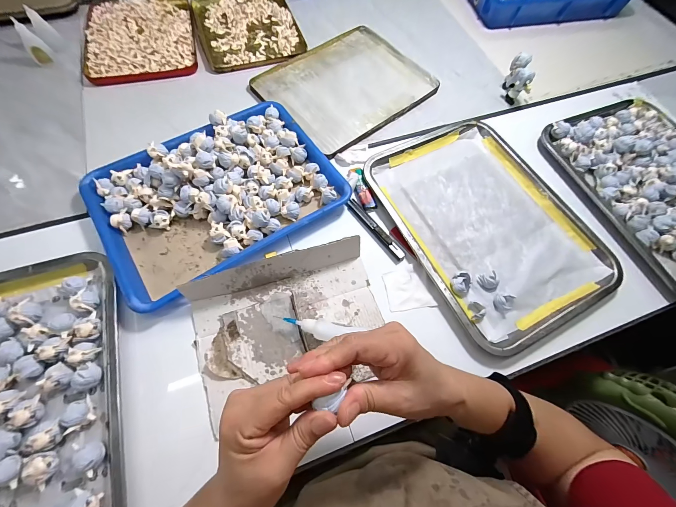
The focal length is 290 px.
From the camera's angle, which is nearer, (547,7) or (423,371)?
(423,371)

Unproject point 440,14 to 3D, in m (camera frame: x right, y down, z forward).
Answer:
(0.228, -0.529, 0.636)

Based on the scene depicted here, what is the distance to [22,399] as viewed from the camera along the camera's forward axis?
0.315m

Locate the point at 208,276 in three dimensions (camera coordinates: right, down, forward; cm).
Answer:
(-15.5, 2.8, 34.4)

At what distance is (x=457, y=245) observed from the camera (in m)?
0.422

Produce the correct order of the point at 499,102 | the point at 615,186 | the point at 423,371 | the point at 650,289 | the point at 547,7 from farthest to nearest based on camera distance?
the point at 547,7 → the point at 499,102 → the point at 615,186 → the point at 650,289 → the point at 423,371

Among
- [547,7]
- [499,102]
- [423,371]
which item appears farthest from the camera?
[547,7]

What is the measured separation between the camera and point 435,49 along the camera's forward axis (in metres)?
0.606

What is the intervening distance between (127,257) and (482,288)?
1.582ft

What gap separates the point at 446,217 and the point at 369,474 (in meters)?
0.342

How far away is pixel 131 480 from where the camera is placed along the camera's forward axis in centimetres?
29.3

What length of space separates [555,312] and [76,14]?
995 mm

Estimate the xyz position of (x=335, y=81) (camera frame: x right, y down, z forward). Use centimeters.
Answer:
(-0.6, -33.0, 55.1)

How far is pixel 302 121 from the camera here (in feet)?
1.662

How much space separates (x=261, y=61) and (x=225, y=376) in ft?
1.829

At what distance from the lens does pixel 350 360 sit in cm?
20.5

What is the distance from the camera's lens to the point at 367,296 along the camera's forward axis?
39.1cm

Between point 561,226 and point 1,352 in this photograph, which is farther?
point 561,226

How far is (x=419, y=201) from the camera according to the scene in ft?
1.477

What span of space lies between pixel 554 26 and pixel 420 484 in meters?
0.899

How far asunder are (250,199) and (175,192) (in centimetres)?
10.3

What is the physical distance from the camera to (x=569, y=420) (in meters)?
0.274

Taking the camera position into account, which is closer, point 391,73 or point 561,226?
point 561,226
